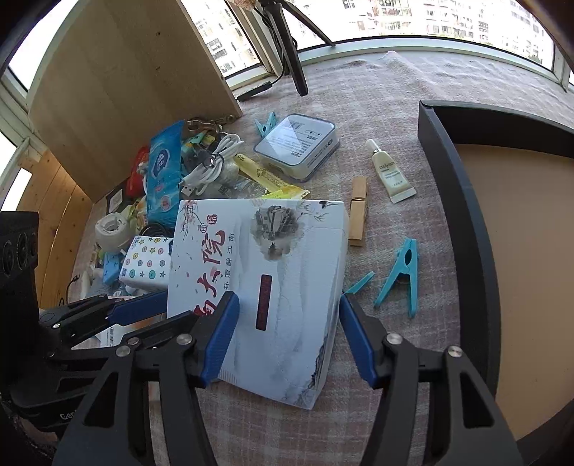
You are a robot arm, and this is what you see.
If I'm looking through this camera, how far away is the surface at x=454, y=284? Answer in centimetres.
It's roughly 12 cm from the lens.
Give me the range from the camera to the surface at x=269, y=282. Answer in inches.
Looks like 5 in.
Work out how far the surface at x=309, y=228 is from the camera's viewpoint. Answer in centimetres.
It's about 11 cm away.
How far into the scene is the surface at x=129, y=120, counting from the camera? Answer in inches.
It's 11 in away.
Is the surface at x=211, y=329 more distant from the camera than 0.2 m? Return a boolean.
False
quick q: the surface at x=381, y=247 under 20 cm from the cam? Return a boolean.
True
